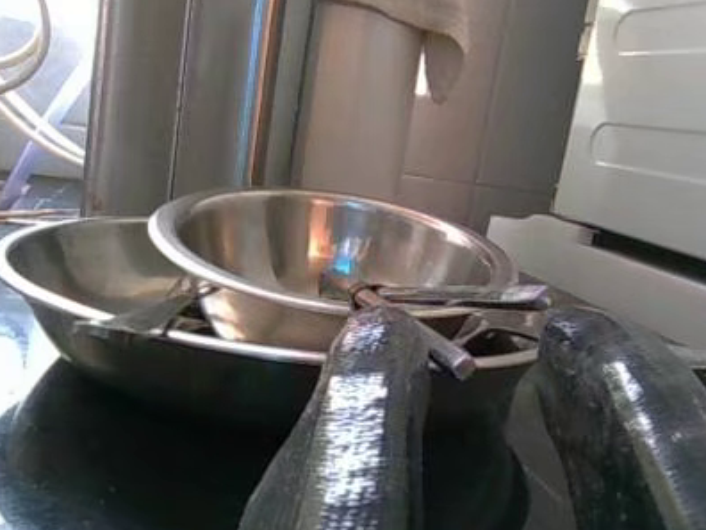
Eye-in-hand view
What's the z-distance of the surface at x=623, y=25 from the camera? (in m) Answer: ~0.538m.
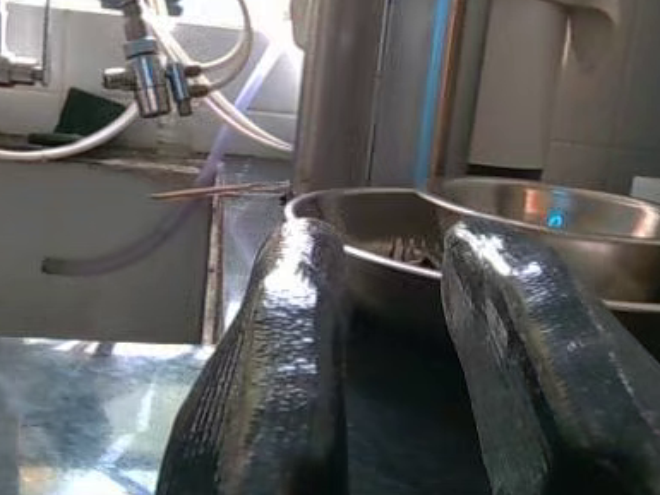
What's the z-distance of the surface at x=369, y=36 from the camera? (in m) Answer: ~0.392m.
